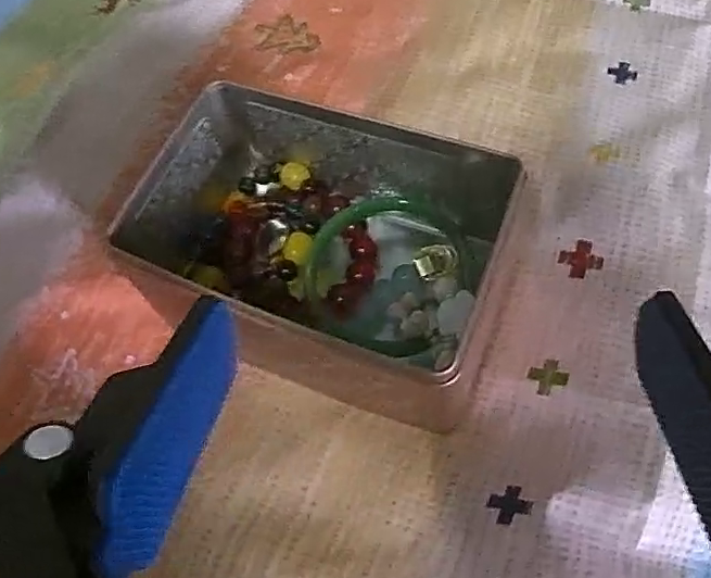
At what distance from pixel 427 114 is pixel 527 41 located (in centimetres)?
7.5

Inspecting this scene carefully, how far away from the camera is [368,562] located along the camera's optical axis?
23.7 centimetres

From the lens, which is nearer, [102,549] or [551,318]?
[102,549]

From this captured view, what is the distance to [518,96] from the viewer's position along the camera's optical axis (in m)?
0.330

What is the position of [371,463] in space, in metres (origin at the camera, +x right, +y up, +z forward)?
(0.005, -0.070, 0.260)

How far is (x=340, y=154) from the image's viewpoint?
28.6 cm

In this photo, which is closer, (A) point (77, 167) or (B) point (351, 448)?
(B) point (351, 448)

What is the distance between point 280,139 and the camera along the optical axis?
0.297 meters

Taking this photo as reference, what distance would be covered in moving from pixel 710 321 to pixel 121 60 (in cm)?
35.3

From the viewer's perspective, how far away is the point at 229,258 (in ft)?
1.010

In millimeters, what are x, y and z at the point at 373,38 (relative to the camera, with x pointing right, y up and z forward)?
(9, 141, 360)

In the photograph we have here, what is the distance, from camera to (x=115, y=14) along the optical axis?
39.7cm

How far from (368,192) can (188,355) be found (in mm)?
207

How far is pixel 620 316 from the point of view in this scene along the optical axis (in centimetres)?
26.8

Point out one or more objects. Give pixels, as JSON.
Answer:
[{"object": "green bangle", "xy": [392, 268]}]

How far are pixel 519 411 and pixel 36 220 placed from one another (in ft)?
0.842

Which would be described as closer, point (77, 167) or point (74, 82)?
point (77, 167)

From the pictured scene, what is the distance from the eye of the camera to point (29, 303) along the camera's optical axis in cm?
30.4
